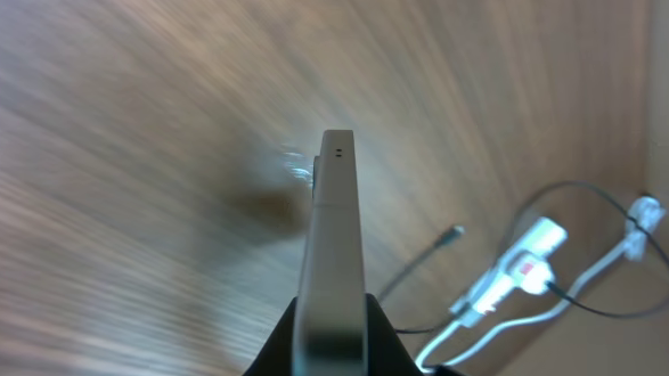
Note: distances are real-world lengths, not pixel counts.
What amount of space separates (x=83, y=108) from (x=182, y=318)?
0.673ft

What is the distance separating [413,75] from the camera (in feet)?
1.014

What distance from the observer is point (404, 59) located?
0.976 ft

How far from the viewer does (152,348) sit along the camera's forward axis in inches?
13.31

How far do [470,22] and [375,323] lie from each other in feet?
0.995

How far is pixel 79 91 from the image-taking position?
0.210 m

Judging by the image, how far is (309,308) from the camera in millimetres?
64

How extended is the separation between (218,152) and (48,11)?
0.397ft

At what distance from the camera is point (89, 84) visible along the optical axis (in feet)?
0.691

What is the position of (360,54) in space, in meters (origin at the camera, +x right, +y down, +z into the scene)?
(0.020, -0.101, 0.278)

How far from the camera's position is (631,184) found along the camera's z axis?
0.628m

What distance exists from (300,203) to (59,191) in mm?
173

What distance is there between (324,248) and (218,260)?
0.267m

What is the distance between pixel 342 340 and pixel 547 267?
54.9 cm

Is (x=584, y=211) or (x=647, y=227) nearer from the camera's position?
(x=584, y=211)

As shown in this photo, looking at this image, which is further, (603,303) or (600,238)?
(603,303)

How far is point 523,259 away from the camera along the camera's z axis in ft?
1.726

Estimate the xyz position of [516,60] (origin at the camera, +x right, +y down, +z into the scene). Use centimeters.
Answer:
(17.6, -12.3, 35.4)

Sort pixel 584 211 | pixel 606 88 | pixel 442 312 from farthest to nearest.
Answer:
pixel 584 211 > pixel 442 312 > pixel 606 88

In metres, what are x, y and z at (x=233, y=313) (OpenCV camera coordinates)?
(-0.099, 0.123, 0.362)

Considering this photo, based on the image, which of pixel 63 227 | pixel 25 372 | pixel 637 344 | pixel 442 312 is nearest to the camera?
pixel 63 227

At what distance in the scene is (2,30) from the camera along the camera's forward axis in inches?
7.20
